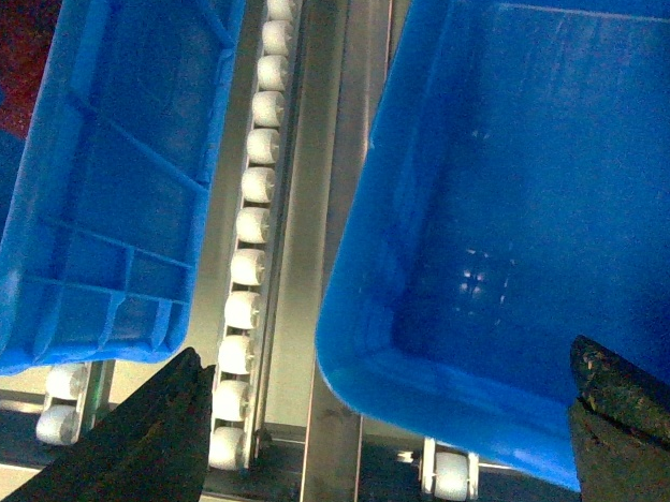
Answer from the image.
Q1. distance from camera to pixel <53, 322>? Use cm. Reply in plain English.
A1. 21.5 cm from the camera.

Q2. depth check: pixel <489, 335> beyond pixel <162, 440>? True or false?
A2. True.

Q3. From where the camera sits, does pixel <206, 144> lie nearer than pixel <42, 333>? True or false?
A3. False.

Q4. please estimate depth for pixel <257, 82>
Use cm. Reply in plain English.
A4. The camera is 40.4 cm from pixel <257, 82>.

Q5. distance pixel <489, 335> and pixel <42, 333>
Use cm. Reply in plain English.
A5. It's about 25.8 cm.

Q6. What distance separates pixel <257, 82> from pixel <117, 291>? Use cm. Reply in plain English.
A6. It's about 23.6 cm.

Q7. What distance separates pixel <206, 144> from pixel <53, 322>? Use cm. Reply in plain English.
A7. Around 20.7 cm, point to point.

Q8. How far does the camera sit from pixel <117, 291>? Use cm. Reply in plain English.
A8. Estimated at 26.4 cm.

